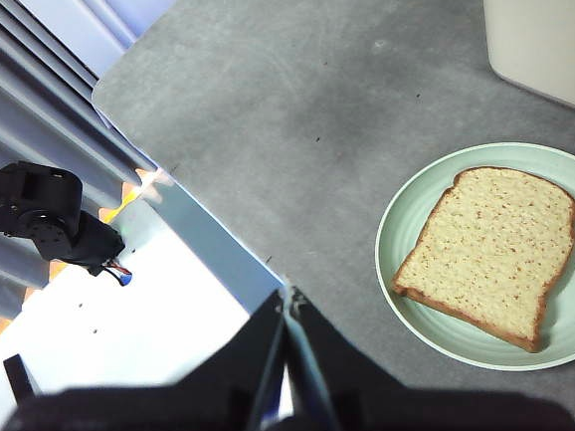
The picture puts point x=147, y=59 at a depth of 76 centimeters.
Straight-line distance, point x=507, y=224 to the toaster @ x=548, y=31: 15 centimeters.
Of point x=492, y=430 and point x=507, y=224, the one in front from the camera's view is point x=492, y=430.
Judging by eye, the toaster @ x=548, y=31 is 35 centimeters from the camera.
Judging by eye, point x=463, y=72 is 48 centimeters from the camera.
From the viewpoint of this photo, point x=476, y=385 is 35 centimeters away.
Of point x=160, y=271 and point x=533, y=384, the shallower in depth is point x=533, y=384.
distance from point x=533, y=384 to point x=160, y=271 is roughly 42 centimeters
